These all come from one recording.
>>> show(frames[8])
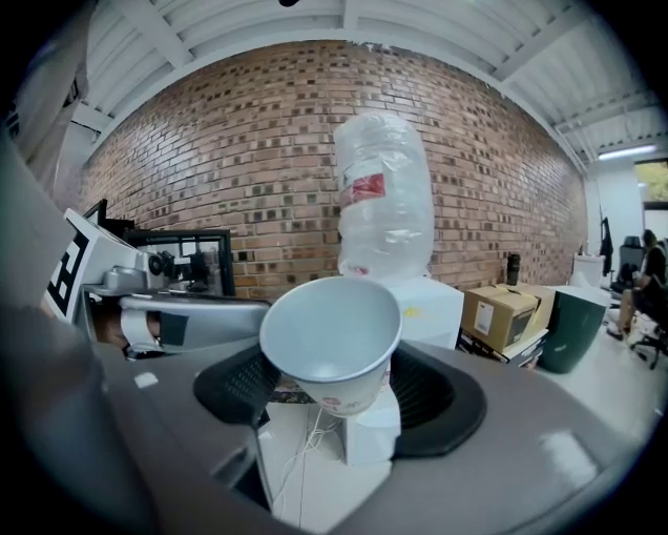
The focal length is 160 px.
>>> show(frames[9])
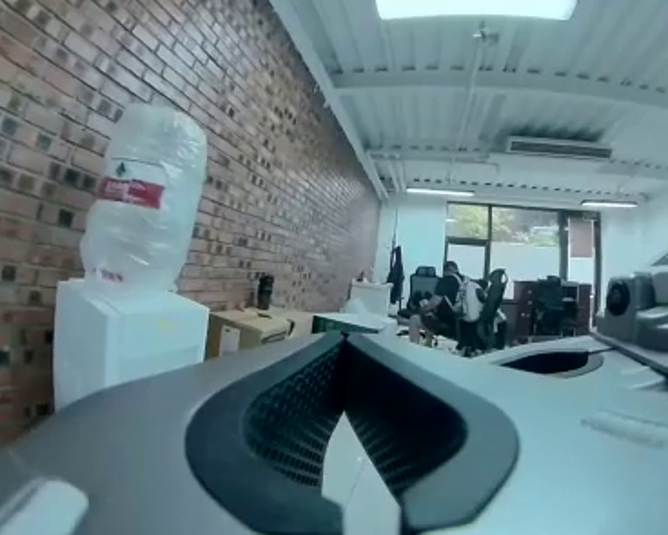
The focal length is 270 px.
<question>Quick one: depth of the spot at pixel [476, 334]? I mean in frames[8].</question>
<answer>61.2 cm.</answer>
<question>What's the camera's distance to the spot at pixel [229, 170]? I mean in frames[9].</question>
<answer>122.9 cm.</answer>
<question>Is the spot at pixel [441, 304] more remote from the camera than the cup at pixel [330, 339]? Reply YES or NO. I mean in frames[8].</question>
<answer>YES.</answer>
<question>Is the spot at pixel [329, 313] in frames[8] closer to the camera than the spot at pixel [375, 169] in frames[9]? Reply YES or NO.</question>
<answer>YES.</answer>
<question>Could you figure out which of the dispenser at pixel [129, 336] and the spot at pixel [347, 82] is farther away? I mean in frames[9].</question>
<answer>The spot at pixel [347, 82].</answer>
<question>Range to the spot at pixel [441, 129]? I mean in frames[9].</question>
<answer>308.1 cm.</answer>
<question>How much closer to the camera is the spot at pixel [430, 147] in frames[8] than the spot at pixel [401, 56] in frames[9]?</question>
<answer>132.3 cm.</answer>
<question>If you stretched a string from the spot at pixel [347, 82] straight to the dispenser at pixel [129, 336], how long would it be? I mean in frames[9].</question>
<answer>270.8 cm.</answer>
